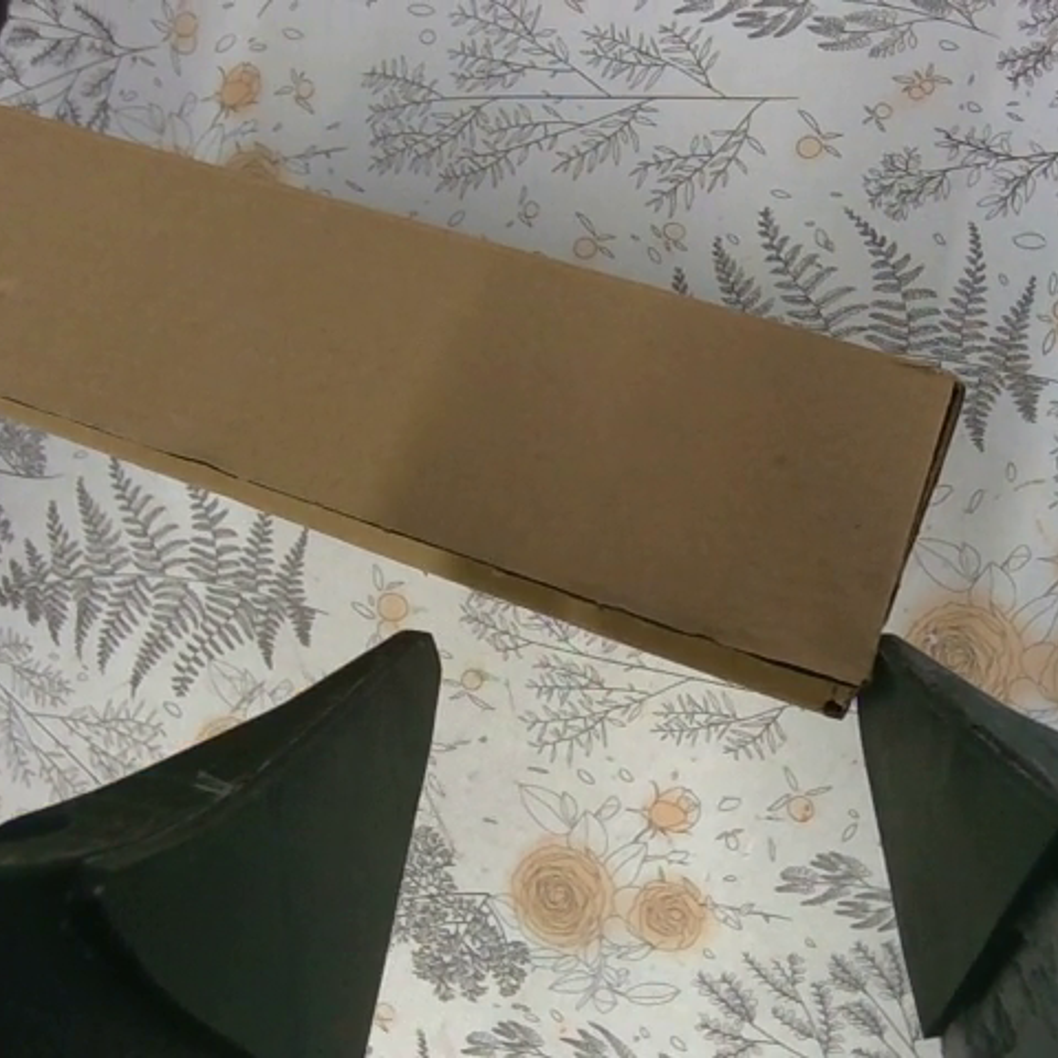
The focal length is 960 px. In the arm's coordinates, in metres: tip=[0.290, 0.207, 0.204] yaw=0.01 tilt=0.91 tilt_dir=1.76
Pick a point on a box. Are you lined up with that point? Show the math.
Box: pixel (635, 457)
Going straight down, the gripper lands at: (643, 657)
Gap right in the picture ≈ -0.003 m
Gap up in the picture ≈ 0.032 m
Picture right, in the arm's axes = (cos(yaw), sin(yaw)) = (cos(0.01), sin(0.01)) = (1.000, 0.010)
Picture up, in the arm's axes = (-sin(yaw), cos(yaw)) = (-0.010, 1.000)
Move = gap right * picture right + gap up * picture up = -0.003 * (1.000, 0.010) + 0.032 * (-0.010, 1.000) = (-0.003, 0.032) m
New position = tip + move = (0.290, 0.207) + (-0.003, 0.032) = (0.287, 0.239) m
Distance to move = sqrt((-0.003)^2 + 0.032^2) = 0.032 m
Lined up (within 0.02 m)? 0.032 >= 0.02, so no
